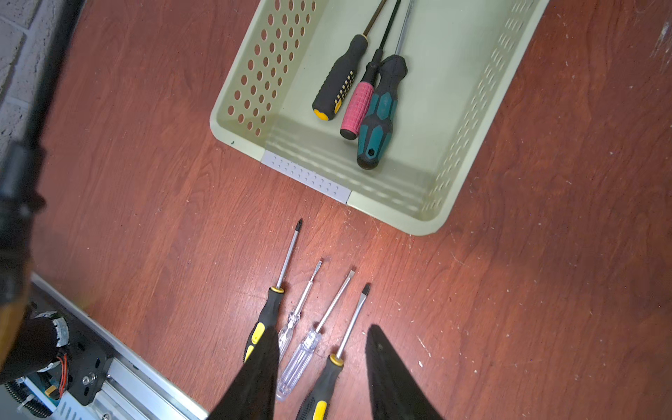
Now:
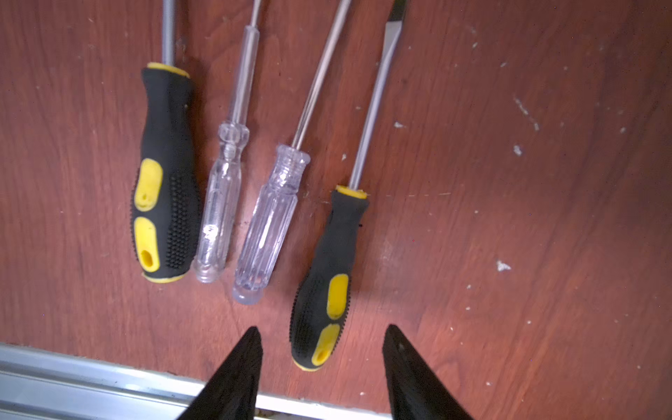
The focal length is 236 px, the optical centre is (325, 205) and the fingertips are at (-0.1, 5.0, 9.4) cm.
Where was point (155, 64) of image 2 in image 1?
[273, 288]
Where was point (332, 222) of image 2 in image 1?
[324, 372]
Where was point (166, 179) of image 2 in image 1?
[265, 332]
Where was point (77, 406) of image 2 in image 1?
out of view
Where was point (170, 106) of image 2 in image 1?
[274, 303]
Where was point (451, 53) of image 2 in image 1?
[388, 309]
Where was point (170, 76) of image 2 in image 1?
[278, 293]
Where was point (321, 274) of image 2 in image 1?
[315, 397]
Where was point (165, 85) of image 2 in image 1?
[275, 297]
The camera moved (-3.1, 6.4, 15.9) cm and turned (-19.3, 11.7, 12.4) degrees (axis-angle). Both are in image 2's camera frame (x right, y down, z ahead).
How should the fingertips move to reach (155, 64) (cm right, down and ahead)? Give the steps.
Same point in image 1: (273, 288)
Lens distortion: small, but non-square pixels can throw off triangulation
Estimated depth ≈ 8.8 cm
Right of the camera ≈ -6.4 cm
Down from the camera ≈ -4.9 cm
From the fingertips = (right, down, depth) - fingertips = (-6.4, -4.9, 8.8) - (-0.1, 5.0, 9.4) = (-6.3, -9.9, -0.6) cm
Between the fingers? no
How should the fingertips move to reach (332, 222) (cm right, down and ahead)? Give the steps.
Same point in image 1: (324, 372)
Lens distortion: small, but non-square pixels can throw off triangulation
Estimated depth ≈ 10.5 cm
Right of the camera = (x - centre x) · depth / focal length = (332 - 325) · 10.5 / 236 = 0.3 cm
Down from the camera = (y - centre y) · depth / focal length = (222 - 205) · 10.5 / 236 = 0.8 cm
From the fingertips = (right, down, depth) - fingertips = (0.3, 0.8, 10.5) - (-0.1, 5.0, 9.4) = (0.4, -4.2, 1.1) cm
Between the fingers? no
